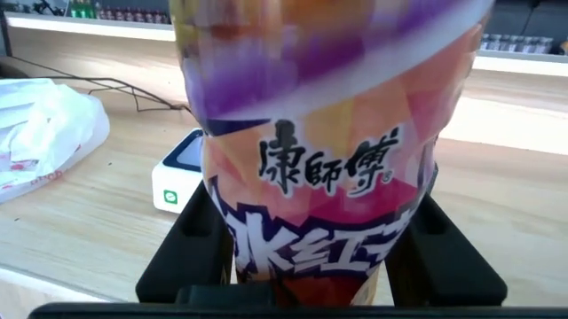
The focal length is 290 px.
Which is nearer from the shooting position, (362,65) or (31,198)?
(362,65)

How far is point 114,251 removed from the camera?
29.7 cm

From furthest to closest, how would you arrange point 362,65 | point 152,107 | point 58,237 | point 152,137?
point 152,107 → point 152,137 → point 58,237 → point 362,65

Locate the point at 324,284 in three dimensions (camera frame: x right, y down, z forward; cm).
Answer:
(1.1, 3.3, 7.7)

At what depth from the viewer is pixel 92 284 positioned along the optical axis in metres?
0.263

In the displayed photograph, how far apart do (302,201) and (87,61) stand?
2.841 feet

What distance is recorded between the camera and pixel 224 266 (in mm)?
82

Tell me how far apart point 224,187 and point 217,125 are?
0.63 inches

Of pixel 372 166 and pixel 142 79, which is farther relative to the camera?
pixel 142 79

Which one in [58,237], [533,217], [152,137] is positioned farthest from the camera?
[152,137]

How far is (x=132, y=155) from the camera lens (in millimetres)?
469

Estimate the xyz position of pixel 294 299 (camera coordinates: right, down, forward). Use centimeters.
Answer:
(0.3, 3.9, 8.0)

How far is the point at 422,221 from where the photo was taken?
0.088m

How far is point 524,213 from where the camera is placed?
1.271 ft

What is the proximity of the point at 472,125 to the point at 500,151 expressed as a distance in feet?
0.223

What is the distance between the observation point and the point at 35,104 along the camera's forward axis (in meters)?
0.483

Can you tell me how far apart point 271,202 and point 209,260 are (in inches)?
0.95

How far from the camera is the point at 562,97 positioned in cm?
48.6

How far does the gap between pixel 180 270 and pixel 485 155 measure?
23.41 inches

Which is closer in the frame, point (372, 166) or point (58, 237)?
point (372, 166)

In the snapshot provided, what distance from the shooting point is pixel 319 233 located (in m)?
0.067

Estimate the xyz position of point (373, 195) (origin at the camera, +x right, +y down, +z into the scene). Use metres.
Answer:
(0.020, 0.008, 0.063)

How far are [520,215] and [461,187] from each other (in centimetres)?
7.6
